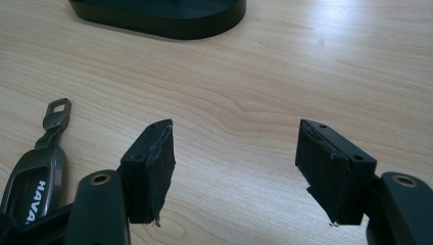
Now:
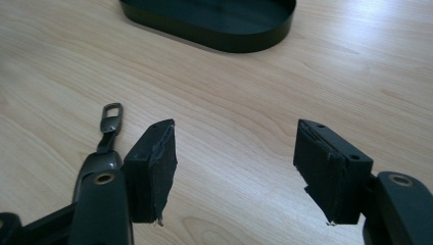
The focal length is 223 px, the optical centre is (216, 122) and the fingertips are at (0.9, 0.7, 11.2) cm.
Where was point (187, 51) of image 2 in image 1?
[140, 43]
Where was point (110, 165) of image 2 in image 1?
[50, 161]
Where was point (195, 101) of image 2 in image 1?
[148, 89]
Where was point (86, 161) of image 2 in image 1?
[21, 159]
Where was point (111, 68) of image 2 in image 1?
[60, 66]
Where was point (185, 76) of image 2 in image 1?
[138, 66]
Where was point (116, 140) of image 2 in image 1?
[62, 136]
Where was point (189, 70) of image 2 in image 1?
[143, 60]
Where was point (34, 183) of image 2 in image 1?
out of view
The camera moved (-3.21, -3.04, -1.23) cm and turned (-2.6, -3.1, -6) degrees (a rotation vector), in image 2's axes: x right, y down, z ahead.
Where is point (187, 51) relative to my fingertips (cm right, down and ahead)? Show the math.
Match in image 1: (140, 43)
Lens distortion: small
With the camera's turn undone = (140, 43) rotated by (2.6, 3.1, 6) degrees = (161, 26)
Shift in x = 161 - 187 = -26 px
Pixels from centre = 161 - 216 = -55 px
Depth = (focal length * move right - pixels from centre * move ahead) / shift = (223 * (-3.21) - (-55) * (-1.23)) / (-26) = (-715.83 - 67.65) / (-26) = -783.48 / (-26) = 30.1 cm
Right of the camera = (x - centre x) * depth / focal length = (187 - 216) * 30.1 / 223 = -3.9 cm
Down from the camera = (y - centre y) * depth / focal length = (51 - 122) * 30.1 / 223 = -9.6 cm
Offset = (right, down, depth) - fingertips = (-3.9, -9.6, 30.1) - (0.9, 0.7, 11.2) = (-4.8, -10.3, 18.9) cm
If I closed now, would that point be between the fingertips? no
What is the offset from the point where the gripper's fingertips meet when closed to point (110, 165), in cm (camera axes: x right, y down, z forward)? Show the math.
Match in image 1: (50, 161)
Lens distortion: small
With the camera's turn undone = (50, 161) rotated by (2.6, 3.1, 6) degrees = (66, 133)
Shift in x = 66 - 110 = -44 px
Pixels from centre = 66 - 216 = -150 px
Depth = (focal length * move right - pixels from centre * move ahead) / shift = (223 * (-3.21) - (-150) * (-1.23)) / (-44) = (-715.83 - 184.5) / (-44) = -900.33 / (-44) = 20.5 cm
Right of the camera = (x - centre x) * depth / focal length = (110 - 216) * 20.5 / 223 = -9.7 cm
Down from the camera = (y - centre y) * depth / focal length = (165 - 122) * 20.5 / 223 = 4.0 cm
Offset = (right, down, depth) - fingertips = (-9.7, 4.0, 20.5) - (0.9, 0.7, 11.2) = (-10.6, 3.3, 9.3) cm
If I closed now, would that point be between the fingertips? no
